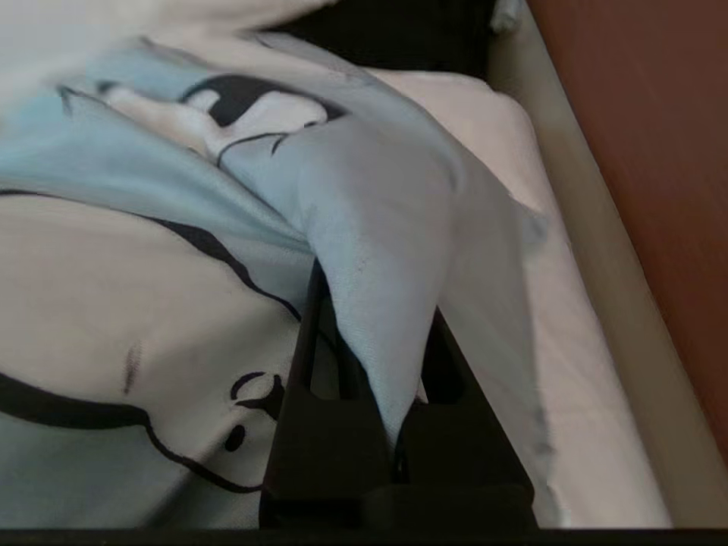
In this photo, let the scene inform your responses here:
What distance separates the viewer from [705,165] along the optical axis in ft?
1.438

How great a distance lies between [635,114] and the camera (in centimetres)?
51.6

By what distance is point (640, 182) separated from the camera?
0.512m

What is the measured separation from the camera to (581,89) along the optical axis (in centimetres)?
59.6

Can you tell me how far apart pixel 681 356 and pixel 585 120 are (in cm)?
28.9

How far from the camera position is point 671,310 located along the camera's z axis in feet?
1.565

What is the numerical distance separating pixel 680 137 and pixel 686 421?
0.258 m

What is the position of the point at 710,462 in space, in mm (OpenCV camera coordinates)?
(299, 165, 440)

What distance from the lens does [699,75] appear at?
44.5 centimetres

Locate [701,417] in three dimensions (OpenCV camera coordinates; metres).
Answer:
(0.299, 0.128, 0.451)

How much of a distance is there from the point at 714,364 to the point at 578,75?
0.358 meters

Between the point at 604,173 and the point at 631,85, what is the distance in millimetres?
93

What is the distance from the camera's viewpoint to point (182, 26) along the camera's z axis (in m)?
0.483

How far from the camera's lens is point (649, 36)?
1.616 feet

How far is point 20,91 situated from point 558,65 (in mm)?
612

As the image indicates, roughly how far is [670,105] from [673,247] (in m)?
0.133

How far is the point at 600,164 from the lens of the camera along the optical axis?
0.570m

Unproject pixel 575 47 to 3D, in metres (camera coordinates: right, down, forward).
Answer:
(0.252, -0.271, 0.602)
